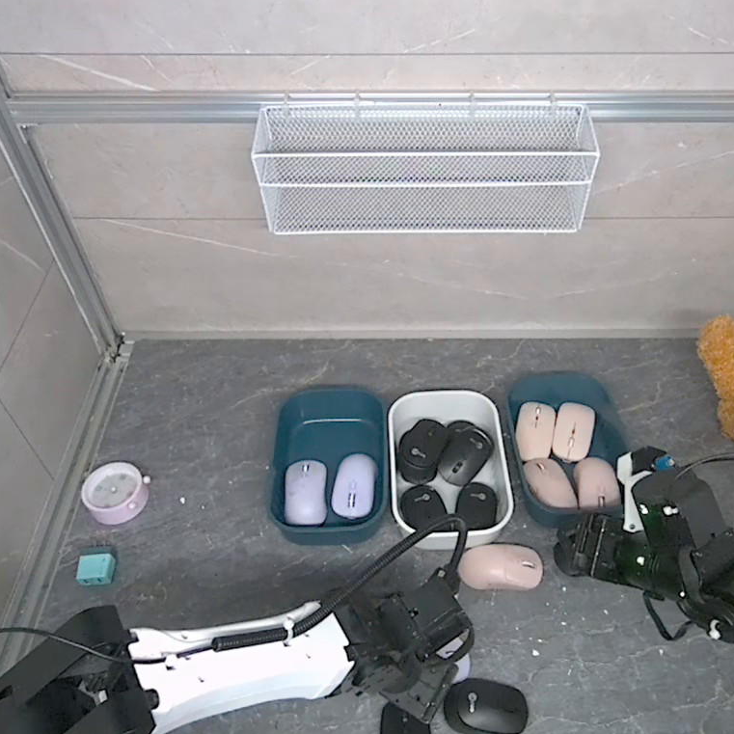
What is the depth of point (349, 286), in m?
1.191
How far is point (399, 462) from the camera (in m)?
1.006
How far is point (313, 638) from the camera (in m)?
0.559
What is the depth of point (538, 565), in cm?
93.7
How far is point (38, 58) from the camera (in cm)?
90.3
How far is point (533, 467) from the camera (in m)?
1.028
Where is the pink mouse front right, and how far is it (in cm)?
(544, 477), 100.4 cm
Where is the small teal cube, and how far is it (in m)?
(95, 568), 0.933 m
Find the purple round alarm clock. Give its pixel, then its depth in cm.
(116, 493), 100.4 cm
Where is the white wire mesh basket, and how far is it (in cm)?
(324, 176), 90.2 cm
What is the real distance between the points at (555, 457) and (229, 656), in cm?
65.9
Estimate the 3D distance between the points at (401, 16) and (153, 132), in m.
0.382
